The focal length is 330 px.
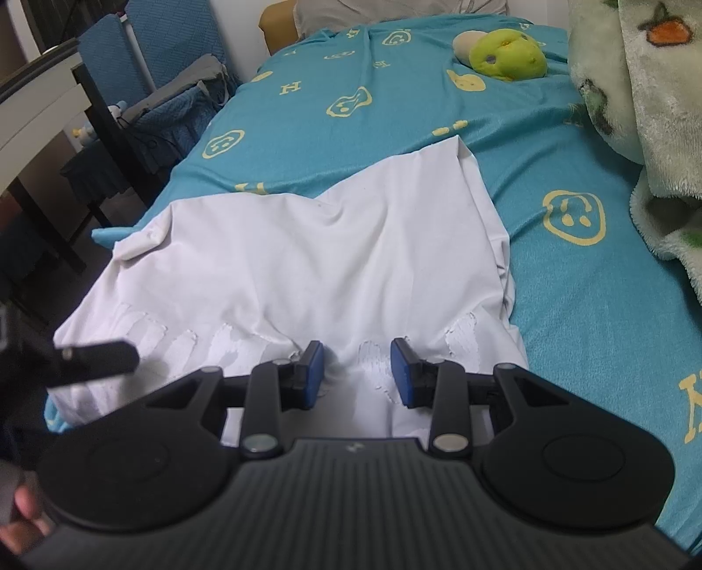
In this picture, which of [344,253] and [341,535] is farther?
[344,253]

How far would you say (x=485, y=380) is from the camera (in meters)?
0.09

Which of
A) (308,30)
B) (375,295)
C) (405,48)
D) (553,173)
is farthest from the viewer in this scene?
(308,30)

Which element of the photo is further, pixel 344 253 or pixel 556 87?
pixel 556 87

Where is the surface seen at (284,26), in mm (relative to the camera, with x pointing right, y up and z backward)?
(-266, 895, -918)

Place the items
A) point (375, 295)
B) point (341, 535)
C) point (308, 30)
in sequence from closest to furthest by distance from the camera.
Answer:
1. point (341, 535)
2. point (375, 295)
3. point (308, 30)

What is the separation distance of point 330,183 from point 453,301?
191mm

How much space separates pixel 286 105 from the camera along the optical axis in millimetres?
508

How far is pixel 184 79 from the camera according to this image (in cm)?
95.0

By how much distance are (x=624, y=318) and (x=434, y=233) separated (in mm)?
150

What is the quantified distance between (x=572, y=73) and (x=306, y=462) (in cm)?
45.2

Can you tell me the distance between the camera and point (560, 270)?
0.20 metres

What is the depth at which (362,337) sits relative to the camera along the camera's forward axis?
151mm

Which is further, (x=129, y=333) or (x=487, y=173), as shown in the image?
(x=487, y=173)

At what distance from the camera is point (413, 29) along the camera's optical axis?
0.72 meters

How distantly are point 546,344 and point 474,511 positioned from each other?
0.16 meters

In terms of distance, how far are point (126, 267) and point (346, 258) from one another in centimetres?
18.5

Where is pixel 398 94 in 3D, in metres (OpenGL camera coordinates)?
(0.060, 0.264, -0.430)

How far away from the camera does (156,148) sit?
97.2 centimetres

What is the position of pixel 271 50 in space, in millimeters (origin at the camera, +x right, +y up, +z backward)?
(-324, 847, -1002)

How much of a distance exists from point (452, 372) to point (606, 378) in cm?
13.8

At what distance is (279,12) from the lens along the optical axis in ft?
2.95

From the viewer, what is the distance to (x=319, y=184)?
0.988ft
